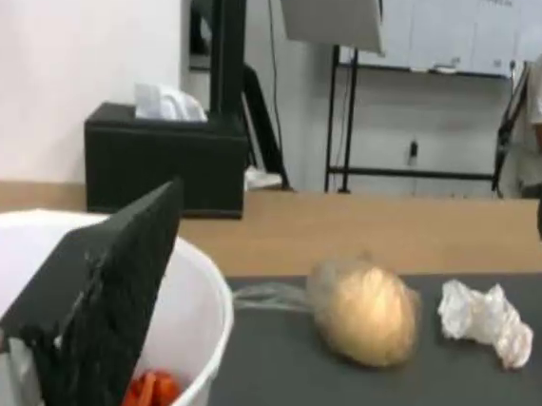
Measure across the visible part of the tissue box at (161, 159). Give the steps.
Actual size ≈ 20.0 cm
Endpoints: (85, 156), (245, 164)
Size in the image = √((245 - 85)² + (164 - 156)²) = 160 px
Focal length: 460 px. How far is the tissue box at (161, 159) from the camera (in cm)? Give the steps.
Depth = focal length × actual size / size in the image = 460 × 20.0 / 160 = 57.5 cm
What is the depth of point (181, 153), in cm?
60.4
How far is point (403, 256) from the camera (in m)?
0.579
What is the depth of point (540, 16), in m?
3.177
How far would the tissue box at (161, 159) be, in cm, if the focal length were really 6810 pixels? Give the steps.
Depth = focal length × actual size / size in the image = 6810 × 20.0 / 160 = 851.2 cm
